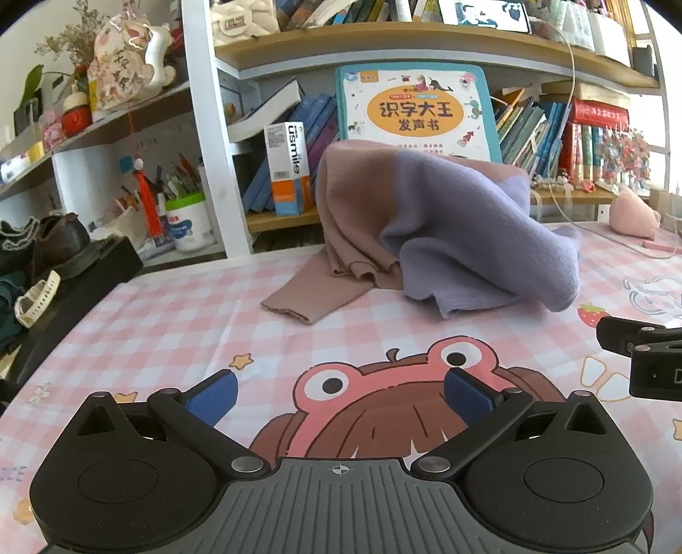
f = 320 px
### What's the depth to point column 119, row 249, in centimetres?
45.8 centimetres.

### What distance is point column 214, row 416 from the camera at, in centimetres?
10.8 centimetres.

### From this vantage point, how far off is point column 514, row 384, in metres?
0.178 metres.

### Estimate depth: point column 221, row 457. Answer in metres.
0.061 metres.

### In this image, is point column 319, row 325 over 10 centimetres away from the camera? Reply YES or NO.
YES.

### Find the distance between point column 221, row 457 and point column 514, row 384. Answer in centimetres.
18.3 centimetres.

